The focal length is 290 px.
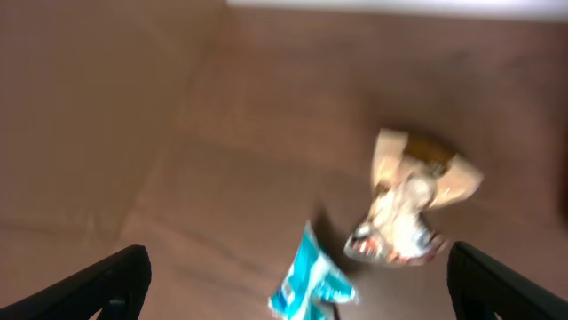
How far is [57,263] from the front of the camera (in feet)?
1.835

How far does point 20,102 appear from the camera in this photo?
0.436m

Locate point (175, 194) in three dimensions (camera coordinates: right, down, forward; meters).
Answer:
(-0.221, 0.067, 0.575)

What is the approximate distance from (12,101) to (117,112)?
15.1 cm

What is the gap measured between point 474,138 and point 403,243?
20.4 centimetres

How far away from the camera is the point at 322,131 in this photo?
52.5 cm

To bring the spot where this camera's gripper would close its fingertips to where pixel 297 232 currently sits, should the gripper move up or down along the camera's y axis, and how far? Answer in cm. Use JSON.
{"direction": "down", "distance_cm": 8.6}

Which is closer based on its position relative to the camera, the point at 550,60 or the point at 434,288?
the point at 434,288

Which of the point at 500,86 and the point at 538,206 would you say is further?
the point at 500,86

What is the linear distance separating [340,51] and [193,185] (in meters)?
0.392

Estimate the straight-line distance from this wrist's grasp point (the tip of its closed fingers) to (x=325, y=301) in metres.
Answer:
0.355

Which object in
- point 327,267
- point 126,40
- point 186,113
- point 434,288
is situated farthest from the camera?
point 186,113

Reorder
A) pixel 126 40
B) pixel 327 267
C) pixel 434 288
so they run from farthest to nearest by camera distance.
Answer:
pixel 126 40 → pixel 327 267 → pixel 434 288

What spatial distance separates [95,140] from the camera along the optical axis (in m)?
0.535

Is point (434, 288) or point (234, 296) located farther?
point (234, 296)

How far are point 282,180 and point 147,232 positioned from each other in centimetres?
29.0

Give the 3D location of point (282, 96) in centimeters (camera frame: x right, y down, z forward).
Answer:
(-0.6, -12.7, 57.4)

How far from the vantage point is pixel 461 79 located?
18.97 inches

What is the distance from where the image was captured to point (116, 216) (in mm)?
590

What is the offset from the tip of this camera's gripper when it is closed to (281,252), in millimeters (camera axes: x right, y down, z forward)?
(-6, 119, 381)

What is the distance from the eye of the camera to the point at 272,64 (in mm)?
607

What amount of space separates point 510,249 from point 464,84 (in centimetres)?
26.4

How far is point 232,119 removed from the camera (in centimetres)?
59.1

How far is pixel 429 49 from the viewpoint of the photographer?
51.5 centimetres

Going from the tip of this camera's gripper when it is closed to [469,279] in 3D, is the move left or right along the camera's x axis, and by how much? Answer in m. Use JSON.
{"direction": "right", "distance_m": 0.051}

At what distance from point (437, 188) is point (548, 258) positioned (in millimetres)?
158

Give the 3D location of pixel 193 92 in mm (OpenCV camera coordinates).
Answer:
(-206, -154, 646)
